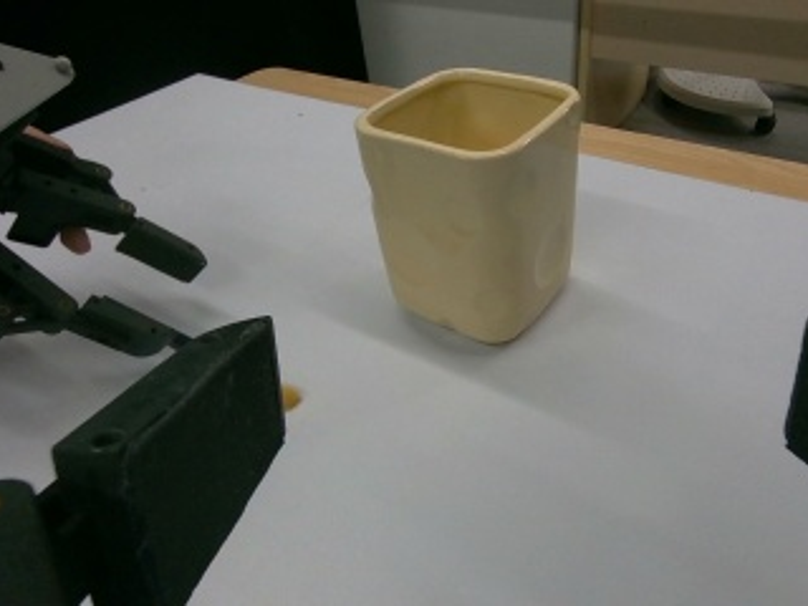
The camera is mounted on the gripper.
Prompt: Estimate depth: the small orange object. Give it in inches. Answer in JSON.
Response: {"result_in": 10.4}

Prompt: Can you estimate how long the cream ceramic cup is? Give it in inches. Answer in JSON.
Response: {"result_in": 5.2}

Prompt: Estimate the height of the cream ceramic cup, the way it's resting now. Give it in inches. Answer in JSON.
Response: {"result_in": 4.3}

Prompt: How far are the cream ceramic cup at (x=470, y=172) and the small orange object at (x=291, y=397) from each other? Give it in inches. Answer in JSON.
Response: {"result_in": 5.5}

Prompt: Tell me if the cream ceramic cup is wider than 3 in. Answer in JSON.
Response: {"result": true}

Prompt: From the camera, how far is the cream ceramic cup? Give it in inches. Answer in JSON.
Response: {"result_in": 8.3}

